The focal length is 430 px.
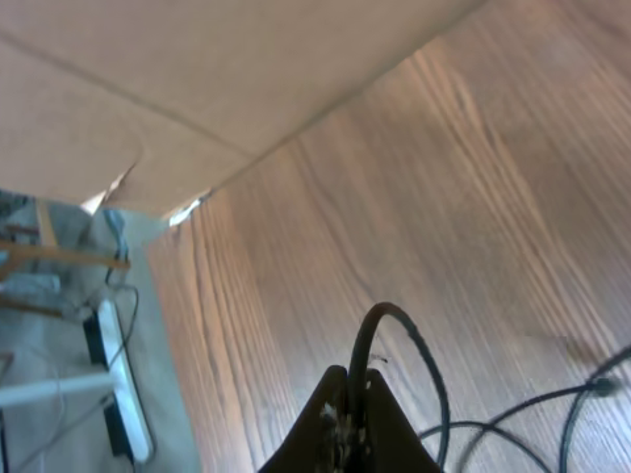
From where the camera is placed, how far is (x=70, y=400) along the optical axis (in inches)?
65.93

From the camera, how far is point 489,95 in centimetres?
36.8

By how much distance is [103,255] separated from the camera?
5.223 ft

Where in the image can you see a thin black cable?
[385,310]

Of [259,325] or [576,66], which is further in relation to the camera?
[259,325]

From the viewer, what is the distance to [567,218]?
1.057 feet

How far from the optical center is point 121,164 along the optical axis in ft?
1.389

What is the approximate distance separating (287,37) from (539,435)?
375 millimetres

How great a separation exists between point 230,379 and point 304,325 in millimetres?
109

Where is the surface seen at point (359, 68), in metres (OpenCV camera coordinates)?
(0.044, -0.165, 0.417)

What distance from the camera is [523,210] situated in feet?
1.114

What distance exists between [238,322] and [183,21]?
0.295 m

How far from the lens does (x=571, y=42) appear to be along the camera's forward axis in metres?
0.339

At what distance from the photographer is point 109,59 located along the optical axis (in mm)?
317

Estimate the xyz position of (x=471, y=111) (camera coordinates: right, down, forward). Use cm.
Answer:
(14.1, -11.4, 37.5)

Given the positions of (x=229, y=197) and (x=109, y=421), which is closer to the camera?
(x=229, y=197)

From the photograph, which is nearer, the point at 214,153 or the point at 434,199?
the point at 434,199

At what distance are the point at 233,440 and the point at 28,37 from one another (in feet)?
1.284
